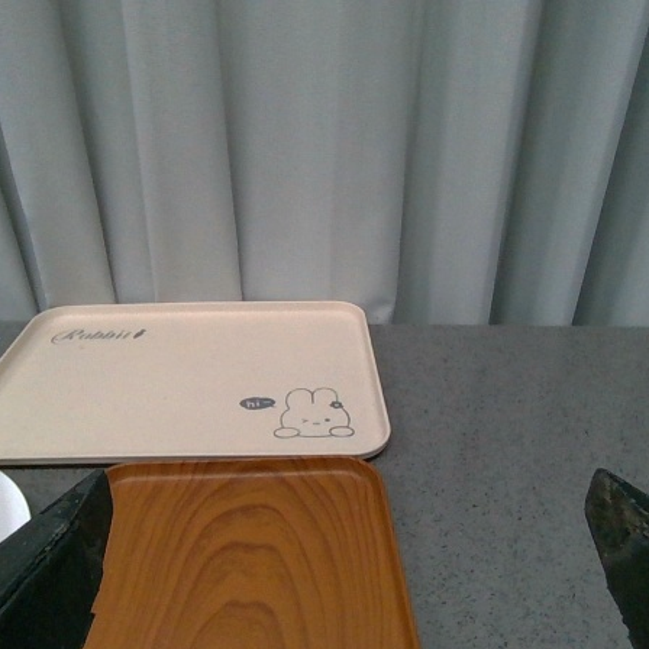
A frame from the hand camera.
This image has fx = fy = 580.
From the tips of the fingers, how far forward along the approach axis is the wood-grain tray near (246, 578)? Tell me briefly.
The axial distance from the jaws to the wood-grain tray near (246, 578) is 169mm.
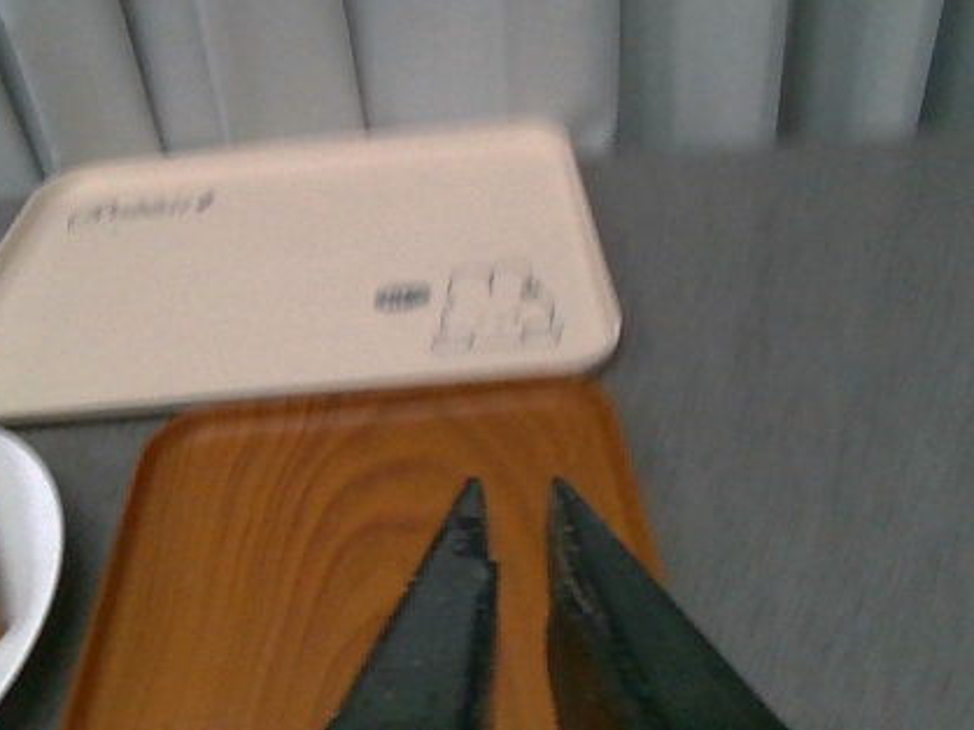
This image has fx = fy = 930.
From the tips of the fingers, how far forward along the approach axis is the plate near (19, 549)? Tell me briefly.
The axial distance from the jaws to the plate near (19, 549) is 191mm.
